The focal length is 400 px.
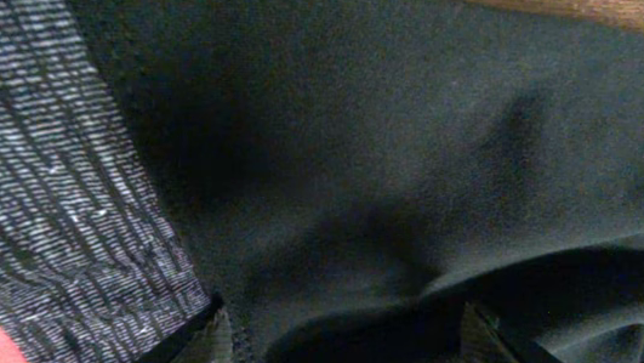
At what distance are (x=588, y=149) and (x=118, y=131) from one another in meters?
0.131

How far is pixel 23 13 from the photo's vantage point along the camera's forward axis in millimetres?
79

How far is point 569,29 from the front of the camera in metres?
0.107

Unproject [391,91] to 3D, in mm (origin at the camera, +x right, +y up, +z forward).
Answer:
(18, 23, 101)

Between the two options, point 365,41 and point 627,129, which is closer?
point 365,41

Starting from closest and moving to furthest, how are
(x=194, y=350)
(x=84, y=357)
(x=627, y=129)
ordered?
(x=194, y=350)
(x=84, y=357)
(x=627, y=129)

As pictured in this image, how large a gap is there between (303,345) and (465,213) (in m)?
0.059

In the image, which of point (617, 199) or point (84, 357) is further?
point (617, 199)

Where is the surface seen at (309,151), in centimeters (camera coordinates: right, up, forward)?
(-0.3, 0.8, 10.1)

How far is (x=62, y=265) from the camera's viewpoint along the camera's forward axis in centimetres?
8.9

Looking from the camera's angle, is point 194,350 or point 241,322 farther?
point 241,322

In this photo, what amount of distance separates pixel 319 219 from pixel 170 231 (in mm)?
36

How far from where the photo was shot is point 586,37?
10.9 centimetres

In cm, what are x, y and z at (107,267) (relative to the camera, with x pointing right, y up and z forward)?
(-4.8, -1.9, 9.2)

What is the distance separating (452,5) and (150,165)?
84mm

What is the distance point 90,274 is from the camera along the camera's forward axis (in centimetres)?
9.1

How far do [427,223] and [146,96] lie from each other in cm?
7.8

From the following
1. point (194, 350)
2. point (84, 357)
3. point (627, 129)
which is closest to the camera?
point (194, 350)

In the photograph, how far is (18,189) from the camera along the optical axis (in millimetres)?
84

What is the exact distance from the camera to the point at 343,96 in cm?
10.0

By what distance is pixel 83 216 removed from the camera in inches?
3.48

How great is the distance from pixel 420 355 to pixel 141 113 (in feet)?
0.325

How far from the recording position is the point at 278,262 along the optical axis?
10.3 centimetres
